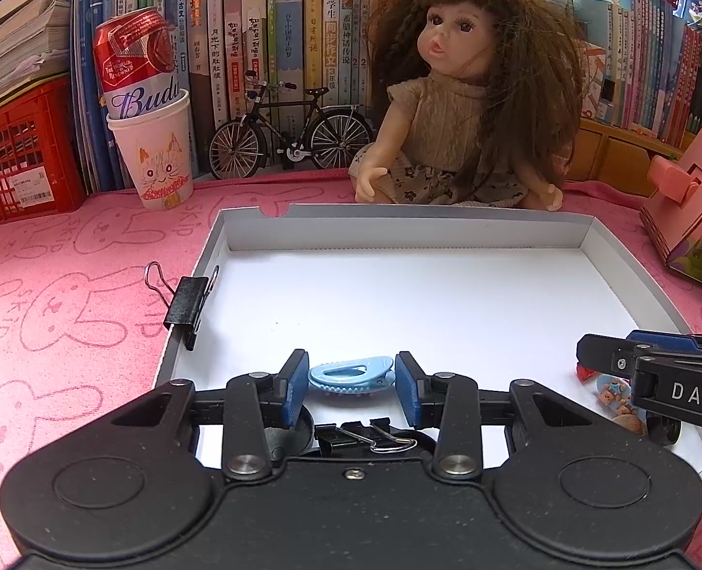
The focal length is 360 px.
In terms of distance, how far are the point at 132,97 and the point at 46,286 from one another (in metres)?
0.166

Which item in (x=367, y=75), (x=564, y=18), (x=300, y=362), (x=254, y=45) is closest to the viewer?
(x=300, y=362)

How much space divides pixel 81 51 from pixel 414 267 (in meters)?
0.385

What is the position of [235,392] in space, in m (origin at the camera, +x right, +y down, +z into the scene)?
(-0.030, 0.028, 0.088)

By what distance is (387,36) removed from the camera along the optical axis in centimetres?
26.0

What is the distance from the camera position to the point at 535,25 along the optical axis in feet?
0.617

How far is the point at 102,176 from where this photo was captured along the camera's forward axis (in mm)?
319

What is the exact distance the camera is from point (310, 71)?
0.332 m

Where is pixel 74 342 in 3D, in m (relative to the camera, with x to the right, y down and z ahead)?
(-0.175, 0.038, 0.178)

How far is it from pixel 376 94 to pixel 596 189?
309mm

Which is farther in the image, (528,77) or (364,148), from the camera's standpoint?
(364,148)

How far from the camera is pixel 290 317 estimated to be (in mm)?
205

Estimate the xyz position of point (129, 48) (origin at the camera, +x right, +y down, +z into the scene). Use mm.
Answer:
(-172, -180, 194)

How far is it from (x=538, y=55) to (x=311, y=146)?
23.5cm

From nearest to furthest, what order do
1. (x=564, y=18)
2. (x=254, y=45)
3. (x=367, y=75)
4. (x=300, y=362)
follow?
(x=300, y=362) < (x=564, y=18) < (x=254, y=45) < (x=367, y=75)

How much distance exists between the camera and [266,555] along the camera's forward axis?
40mm

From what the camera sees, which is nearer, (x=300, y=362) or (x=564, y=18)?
(x=300, y=362)

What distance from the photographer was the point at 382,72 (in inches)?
11.39

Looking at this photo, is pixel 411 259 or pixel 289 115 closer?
pixel 411 259

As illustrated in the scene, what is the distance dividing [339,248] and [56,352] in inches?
8.24

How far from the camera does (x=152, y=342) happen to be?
187 millimetres

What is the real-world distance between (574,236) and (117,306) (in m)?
0.358

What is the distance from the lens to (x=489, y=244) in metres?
0.263
